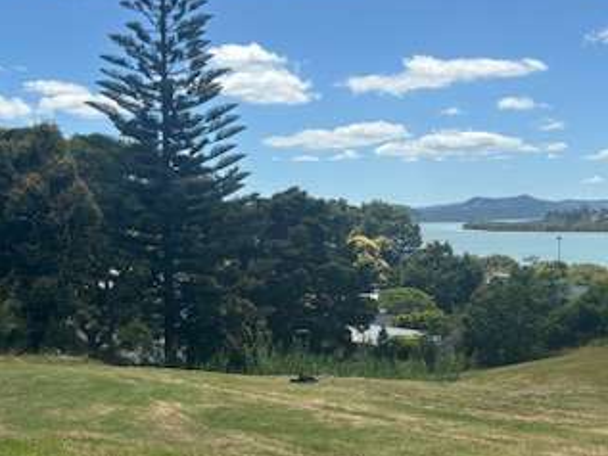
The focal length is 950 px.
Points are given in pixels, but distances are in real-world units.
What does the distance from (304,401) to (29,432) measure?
547cm

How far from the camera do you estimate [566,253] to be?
234ft

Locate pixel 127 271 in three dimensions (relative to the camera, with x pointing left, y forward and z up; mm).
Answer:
(5862, 31267, -1435)

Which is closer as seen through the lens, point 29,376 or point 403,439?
point 403,439

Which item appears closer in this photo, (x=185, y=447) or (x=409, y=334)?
(x=185, y=447)

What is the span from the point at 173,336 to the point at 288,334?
6.85 m

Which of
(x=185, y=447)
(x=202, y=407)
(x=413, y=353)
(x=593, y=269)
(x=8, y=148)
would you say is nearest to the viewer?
(x=185, y=447)

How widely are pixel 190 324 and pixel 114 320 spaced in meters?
3.06

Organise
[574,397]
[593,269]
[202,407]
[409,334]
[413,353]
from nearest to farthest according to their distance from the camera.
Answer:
[202,407] < [574,397] < [413,353] < [409,334] < [593,269]

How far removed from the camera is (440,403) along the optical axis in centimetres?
1638

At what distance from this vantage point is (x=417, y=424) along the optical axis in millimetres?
13553

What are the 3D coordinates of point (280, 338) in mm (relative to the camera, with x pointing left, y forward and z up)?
(919, 37326, -4325)

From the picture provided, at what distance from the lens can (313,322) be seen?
3835 centimetres

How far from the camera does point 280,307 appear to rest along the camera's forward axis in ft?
125

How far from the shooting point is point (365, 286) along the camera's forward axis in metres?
39.7

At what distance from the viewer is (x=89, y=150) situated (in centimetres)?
3575

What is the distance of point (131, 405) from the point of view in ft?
42.6

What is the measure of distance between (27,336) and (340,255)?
17.3m

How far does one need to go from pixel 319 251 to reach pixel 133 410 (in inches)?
1045

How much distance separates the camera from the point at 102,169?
110ft

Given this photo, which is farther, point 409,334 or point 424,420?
point 409,334

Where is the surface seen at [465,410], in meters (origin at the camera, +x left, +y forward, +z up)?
(-2.57, 15.56, -2.95)

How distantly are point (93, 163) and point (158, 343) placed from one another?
7351 millimetres
